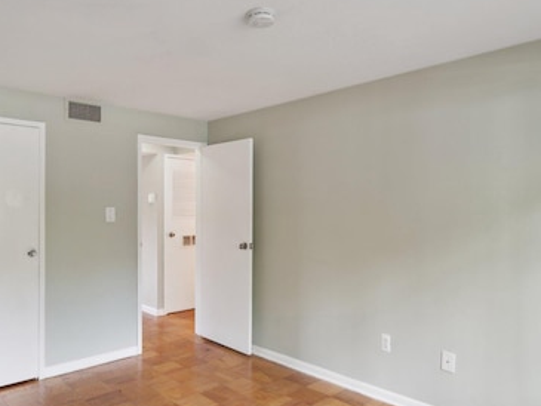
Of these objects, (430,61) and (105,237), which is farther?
(105,237)

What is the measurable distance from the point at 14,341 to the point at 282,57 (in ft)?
9.54

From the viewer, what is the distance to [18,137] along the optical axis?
3.16m

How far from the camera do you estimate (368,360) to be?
3.22 metres

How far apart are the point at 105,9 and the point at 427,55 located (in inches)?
74.9

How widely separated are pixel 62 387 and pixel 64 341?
402mm

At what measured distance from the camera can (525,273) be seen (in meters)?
2.55

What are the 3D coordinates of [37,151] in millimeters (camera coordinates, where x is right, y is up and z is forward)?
(-1886, 414, 3256)

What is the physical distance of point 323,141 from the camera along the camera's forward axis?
352cm

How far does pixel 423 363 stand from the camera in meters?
2.94

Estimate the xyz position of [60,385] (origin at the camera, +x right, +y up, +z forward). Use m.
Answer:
(-1.64, -1.42, 3.16)

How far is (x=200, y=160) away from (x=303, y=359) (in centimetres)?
218

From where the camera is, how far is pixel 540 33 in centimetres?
241

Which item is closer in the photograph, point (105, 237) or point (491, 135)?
point (491, 135)

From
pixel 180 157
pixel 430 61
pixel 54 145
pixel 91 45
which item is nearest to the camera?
pixel 91 45

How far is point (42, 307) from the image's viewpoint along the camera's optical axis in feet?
10.8

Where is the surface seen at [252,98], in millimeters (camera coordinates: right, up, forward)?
(-169, 897, 3625)

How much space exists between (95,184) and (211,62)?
5.41 feet

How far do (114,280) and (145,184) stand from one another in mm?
1987

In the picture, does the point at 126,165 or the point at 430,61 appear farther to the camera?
the point at 126,165

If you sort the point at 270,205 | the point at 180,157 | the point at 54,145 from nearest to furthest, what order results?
the point at 54,145
the point at 270,205
the point at 180,157

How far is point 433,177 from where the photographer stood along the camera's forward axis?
291 centimetres

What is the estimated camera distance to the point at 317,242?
3.55 metres
